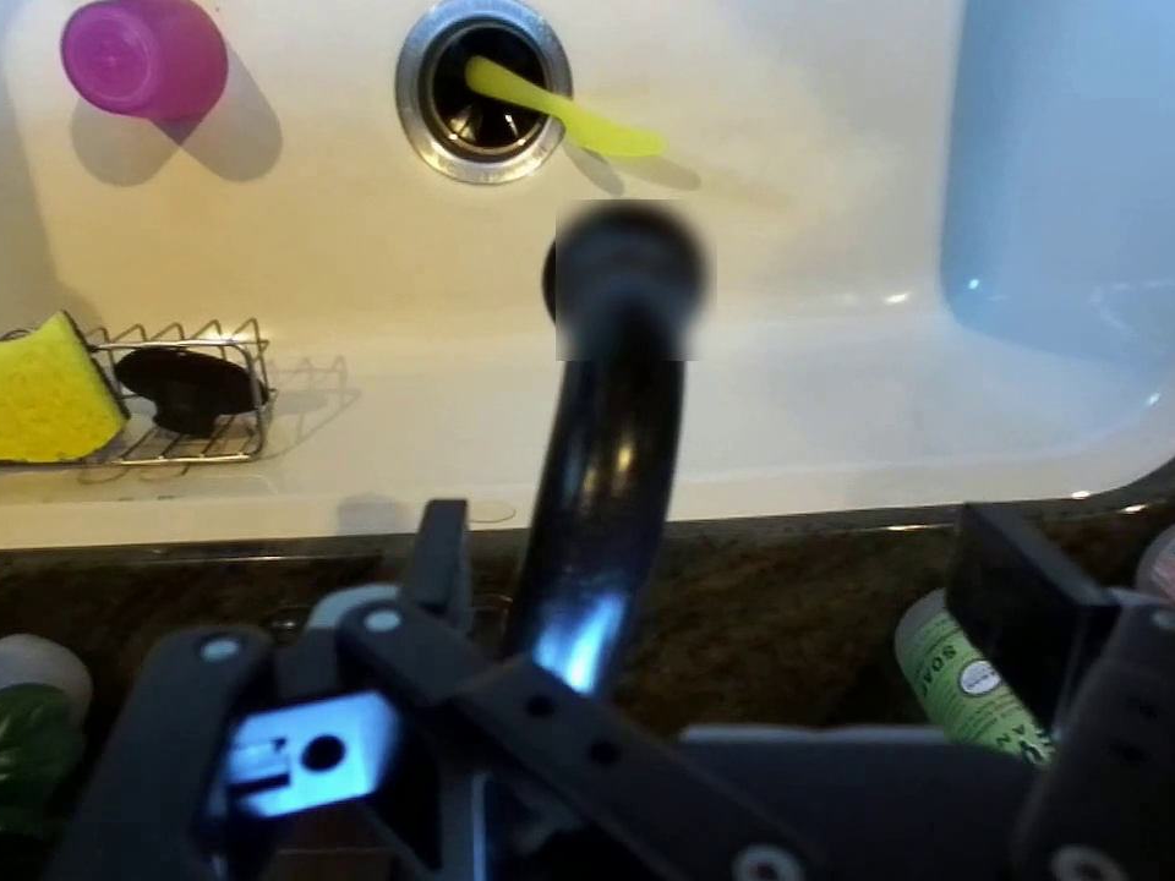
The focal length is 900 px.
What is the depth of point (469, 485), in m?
0.49
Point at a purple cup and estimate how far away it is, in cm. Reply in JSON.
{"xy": [142, 56], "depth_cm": 48.3}
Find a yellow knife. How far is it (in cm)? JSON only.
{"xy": [594, 120], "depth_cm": 56.2}
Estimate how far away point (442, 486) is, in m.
0.49
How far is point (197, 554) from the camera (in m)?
0.46
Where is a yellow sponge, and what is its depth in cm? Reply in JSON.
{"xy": [0, 397], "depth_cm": 47.8}
